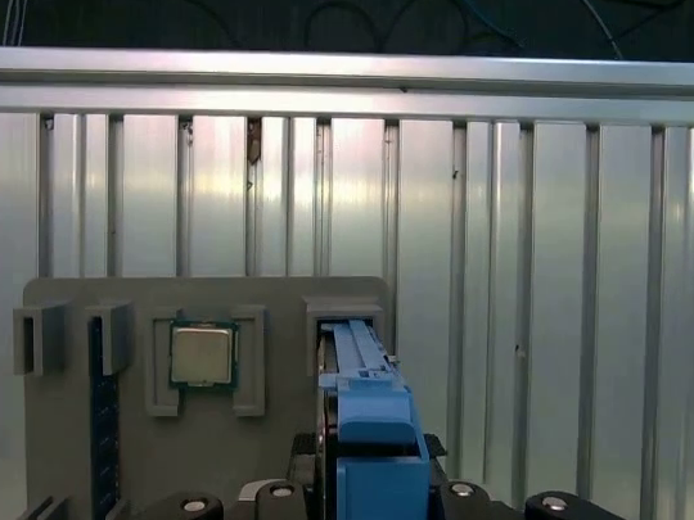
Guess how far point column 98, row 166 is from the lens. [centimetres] 28.8
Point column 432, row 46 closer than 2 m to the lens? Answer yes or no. Yes.
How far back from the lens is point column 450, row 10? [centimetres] 113.7
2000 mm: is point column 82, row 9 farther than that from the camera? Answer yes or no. No.
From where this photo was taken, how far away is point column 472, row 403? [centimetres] 30.2
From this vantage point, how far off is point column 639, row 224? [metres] 0.307
